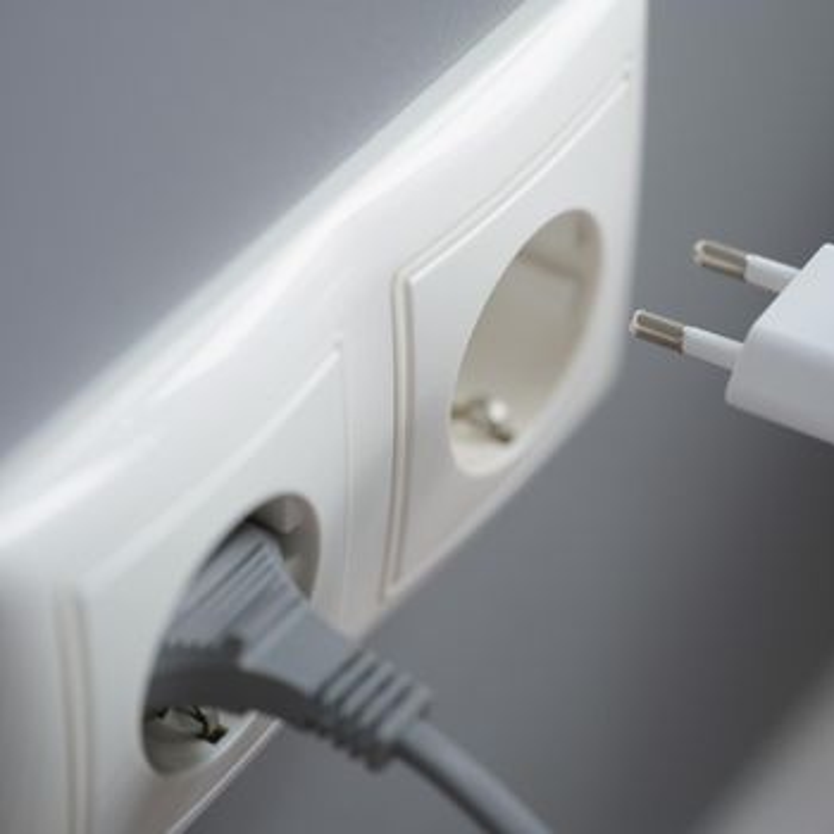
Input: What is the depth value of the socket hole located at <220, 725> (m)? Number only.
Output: 0.411
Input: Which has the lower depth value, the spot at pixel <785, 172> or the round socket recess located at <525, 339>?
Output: round socket recess located at <525, 339>
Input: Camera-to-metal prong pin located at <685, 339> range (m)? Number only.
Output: 0.418
